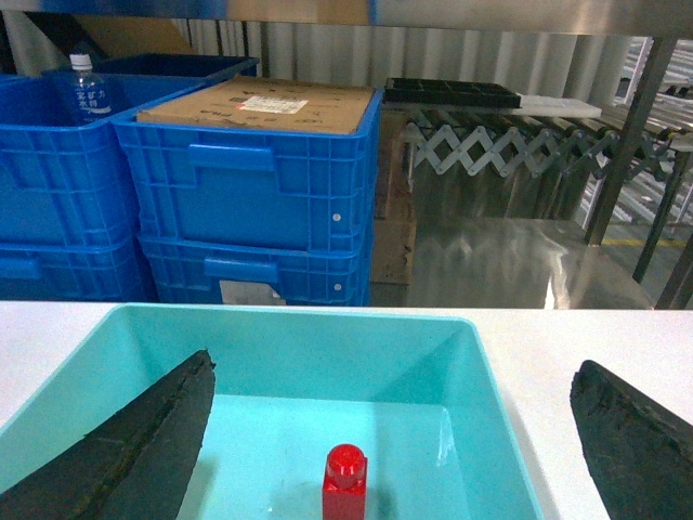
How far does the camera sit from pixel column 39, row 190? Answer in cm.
52.8 centimeters

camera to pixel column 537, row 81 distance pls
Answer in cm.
185.1 centimeters

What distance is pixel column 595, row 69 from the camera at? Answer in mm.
1843 millimeters

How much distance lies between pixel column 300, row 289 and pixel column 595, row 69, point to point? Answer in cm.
188.6 centimeters

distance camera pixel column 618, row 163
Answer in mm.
1163 millimeters

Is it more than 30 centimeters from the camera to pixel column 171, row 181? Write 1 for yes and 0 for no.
1

